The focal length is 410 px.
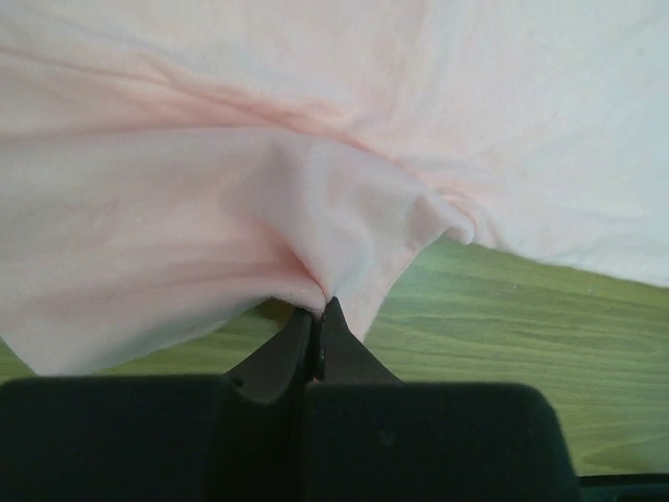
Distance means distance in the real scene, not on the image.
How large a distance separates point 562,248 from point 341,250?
13.4 centimetres

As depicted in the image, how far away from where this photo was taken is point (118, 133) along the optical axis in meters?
0.139

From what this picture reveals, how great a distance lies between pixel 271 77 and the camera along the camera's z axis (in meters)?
0.149

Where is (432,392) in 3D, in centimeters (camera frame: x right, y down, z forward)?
(0.8, 1.1, 3.3)

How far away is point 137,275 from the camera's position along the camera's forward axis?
0.504 ft

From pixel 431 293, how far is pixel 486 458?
18.0cm

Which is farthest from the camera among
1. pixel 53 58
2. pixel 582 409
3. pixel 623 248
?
pixel 582 409

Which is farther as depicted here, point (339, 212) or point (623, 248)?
point (623, 248)

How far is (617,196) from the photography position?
0.224 m

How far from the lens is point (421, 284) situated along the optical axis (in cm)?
20.3

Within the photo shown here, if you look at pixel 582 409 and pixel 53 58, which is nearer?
pixel 53 58

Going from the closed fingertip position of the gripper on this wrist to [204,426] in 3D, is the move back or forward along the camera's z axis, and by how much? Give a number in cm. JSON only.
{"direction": "back", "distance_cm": 11.5}

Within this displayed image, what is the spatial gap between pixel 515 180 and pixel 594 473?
26.3 cm

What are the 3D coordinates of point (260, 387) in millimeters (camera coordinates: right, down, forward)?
(-13, 23, 72)

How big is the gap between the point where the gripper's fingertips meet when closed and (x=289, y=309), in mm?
39

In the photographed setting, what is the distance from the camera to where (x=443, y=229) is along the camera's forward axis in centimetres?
18.5

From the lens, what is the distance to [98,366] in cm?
16.2

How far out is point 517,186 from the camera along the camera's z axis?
20.0 centimetres

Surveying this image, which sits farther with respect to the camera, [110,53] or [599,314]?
[599,314]

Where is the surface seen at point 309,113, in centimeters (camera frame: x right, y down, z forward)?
(-1.1, -5.5, 15.7)

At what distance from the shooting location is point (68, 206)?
0.141 m

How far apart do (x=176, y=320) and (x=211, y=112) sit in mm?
81

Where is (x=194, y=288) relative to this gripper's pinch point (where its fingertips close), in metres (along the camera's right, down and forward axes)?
(-0.049, -0.006, 0.010)

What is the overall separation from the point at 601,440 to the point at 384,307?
233 millimetres

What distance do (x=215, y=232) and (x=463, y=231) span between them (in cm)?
11.1

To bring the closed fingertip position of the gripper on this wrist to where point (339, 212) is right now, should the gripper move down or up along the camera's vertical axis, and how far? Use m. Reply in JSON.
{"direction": "up", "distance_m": 0.036}

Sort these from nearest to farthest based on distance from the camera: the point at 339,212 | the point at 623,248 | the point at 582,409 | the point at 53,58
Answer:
1. the point at 53,58
2. the point at 339,212
3. the point at 623,248
4. the point at 582,409
